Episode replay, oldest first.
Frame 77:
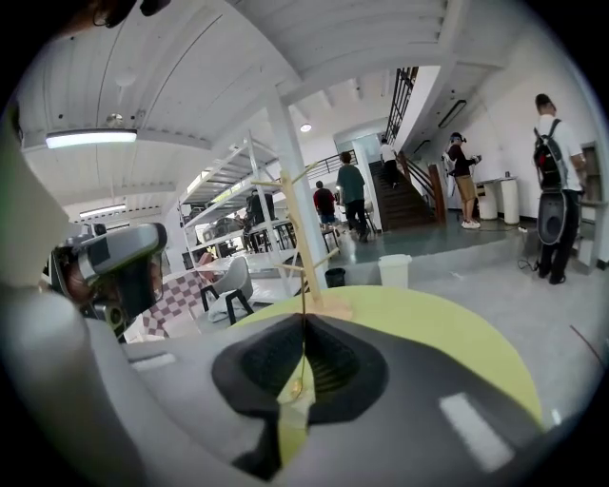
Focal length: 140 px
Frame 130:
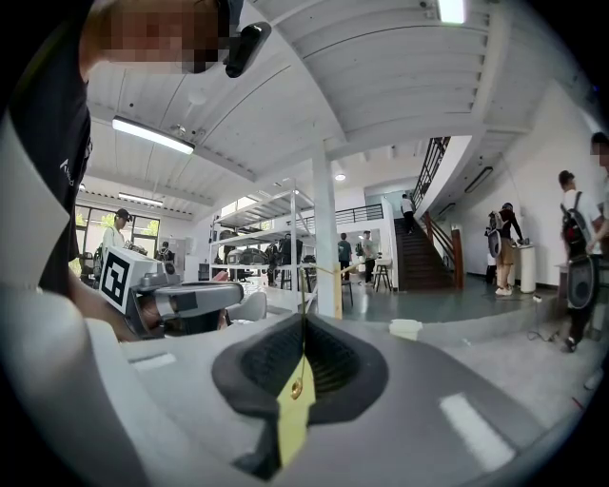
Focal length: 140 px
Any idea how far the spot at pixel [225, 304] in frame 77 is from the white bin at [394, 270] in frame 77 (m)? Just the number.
1.55
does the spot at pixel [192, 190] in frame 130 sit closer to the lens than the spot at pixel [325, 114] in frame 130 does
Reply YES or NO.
NO.
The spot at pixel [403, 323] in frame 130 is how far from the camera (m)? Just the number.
1.20
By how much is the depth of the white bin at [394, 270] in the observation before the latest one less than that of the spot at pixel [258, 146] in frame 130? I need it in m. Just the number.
0.87
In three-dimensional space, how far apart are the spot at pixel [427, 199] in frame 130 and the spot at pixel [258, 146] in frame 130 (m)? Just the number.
5.40
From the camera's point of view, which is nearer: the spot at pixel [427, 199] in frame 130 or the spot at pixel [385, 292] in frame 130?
spot at pixel [385, 292] in frame 130
